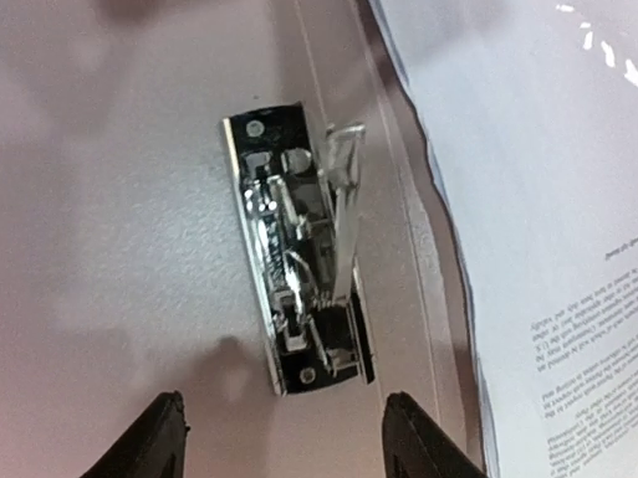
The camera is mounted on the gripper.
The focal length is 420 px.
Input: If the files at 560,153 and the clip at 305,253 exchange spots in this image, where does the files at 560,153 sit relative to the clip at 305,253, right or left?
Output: left
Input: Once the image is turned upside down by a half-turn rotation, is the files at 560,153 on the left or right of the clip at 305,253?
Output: left
